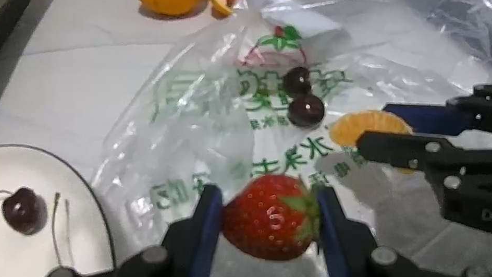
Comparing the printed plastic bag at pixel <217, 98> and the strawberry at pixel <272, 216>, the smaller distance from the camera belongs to the strawberry.
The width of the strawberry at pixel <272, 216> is 1.3 inches.
